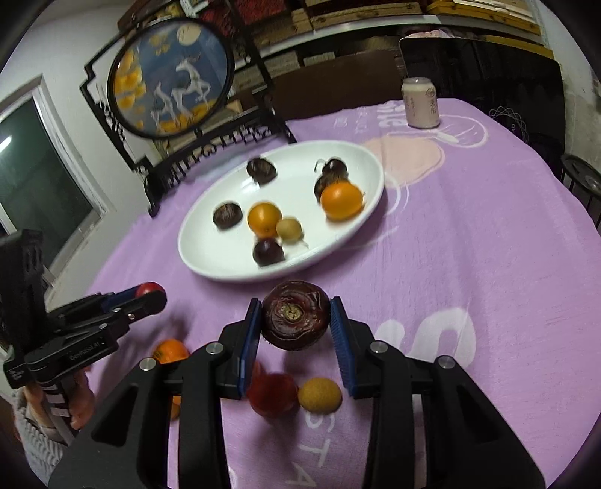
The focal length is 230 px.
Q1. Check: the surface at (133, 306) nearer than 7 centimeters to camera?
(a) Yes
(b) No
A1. (b)

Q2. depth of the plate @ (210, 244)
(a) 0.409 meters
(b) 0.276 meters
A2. (b)

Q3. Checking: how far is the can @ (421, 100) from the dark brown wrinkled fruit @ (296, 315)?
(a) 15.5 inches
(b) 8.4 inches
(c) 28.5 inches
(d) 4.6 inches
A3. (a)

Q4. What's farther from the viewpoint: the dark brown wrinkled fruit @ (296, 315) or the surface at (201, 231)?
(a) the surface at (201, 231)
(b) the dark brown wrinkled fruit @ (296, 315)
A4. (a)

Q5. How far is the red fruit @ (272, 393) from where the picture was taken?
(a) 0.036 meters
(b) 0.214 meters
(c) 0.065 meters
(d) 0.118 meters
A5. (d)

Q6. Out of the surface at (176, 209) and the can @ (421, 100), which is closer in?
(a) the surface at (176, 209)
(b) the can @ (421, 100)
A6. (b)

